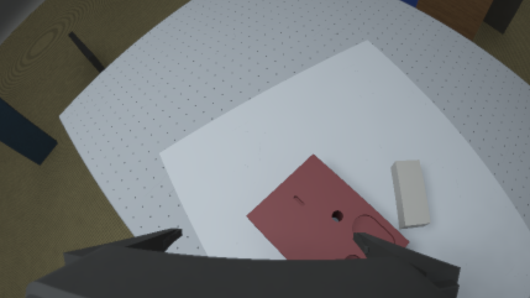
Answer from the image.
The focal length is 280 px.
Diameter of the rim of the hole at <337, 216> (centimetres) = 1
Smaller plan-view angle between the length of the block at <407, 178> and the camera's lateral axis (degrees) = 90
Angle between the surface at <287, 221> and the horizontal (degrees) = 0
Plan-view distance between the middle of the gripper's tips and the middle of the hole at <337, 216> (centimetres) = 7
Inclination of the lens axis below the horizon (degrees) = 63
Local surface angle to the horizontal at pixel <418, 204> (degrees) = 0
